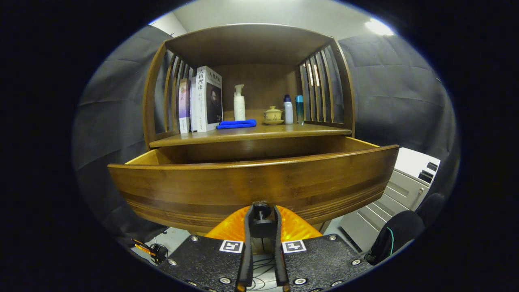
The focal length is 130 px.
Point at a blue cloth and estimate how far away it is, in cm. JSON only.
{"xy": [236, 124], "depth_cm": 45.8}
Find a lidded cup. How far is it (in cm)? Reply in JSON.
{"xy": [273, 114], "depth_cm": 48.8}
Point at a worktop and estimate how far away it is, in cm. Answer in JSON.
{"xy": [251, 133], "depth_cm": 28.0}
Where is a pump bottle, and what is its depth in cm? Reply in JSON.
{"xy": [239, 103], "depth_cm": 47.9}
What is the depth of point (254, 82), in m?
0.56
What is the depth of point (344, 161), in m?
0.14
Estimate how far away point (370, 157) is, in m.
0.15
